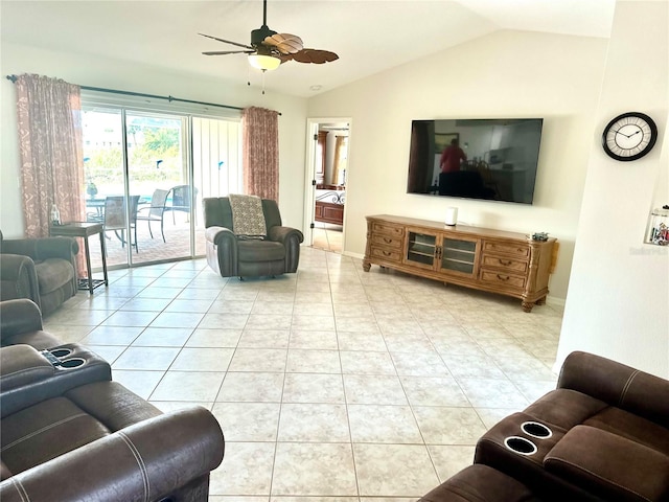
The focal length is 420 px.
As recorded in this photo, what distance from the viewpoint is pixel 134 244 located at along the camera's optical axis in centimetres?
554

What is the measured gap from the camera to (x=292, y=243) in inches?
201

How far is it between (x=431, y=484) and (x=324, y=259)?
4540 millimetres

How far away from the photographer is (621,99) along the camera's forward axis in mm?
2586

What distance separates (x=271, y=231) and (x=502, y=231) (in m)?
2.78

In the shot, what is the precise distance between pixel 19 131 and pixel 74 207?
0.86 meters

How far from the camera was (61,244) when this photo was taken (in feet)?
13.0

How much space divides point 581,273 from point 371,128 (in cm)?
390

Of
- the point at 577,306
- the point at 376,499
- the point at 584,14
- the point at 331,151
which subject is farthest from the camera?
the point at 331,151

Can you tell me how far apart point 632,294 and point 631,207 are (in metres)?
0.53

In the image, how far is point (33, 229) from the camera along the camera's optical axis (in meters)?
4.28

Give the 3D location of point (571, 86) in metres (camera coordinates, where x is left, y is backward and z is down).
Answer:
(-2.42, -4.33, -1.68)

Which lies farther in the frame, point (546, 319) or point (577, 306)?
point (546, 319)

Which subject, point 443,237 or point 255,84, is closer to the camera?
point 443,237

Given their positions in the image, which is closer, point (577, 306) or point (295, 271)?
point (577, 306)

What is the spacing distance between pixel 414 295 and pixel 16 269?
368 cm

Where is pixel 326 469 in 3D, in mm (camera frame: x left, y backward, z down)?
(37, -1980, 1019)

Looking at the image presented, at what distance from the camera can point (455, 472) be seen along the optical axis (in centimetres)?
200

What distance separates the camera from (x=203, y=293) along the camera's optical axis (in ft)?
14.8

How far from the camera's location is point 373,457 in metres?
2.08

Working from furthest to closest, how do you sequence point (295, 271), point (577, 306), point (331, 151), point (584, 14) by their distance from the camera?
1. point (331, 151)
2. point (295, 271)
3. point (584, 14)
4. point (577, 306)

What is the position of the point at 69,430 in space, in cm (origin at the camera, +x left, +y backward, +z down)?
(89, -142, 60)

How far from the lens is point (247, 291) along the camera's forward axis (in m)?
4.64
